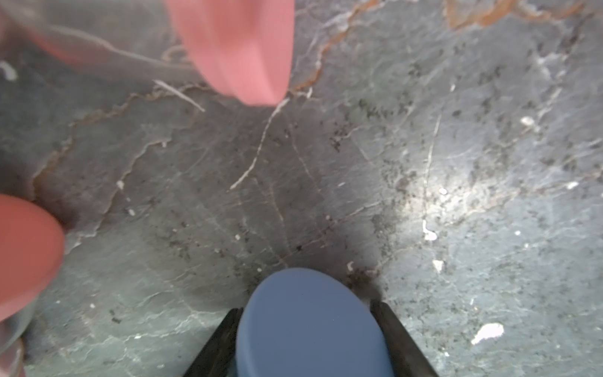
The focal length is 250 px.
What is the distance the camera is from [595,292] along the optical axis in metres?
0.083

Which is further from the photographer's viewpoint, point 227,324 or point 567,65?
point 227,324

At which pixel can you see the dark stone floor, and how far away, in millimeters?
(494,161), 69 millimeters

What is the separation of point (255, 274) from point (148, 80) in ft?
0.220

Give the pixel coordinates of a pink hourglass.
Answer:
(235, 25)

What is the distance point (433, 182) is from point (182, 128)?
7.6 centimetres

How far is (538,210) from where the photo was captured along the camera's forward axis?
0.074 meters

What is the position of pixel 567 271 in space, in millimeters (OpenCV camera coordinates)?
(89, 26, 81)

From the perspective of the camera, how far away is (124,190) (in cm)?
8.4

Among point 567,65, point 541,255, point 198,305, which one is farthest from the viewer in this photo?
point 198,305

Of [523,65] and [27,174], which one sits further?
[27,174]

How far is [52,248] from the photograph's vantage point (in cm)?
8.4

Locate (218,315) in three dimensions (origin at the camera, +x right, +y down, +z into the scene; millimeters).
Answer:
(-33, 48, 103)

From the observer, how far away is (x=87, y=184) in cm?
8.4

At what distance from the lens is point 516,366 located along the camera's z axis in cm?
10.0

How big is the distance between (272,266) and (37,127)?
8.3 cm

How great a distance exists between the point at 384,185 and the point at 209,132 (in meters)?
0.054

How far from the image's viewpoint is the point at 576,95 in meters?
0.061

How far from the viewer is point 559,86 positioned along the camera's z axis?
6.1 cm
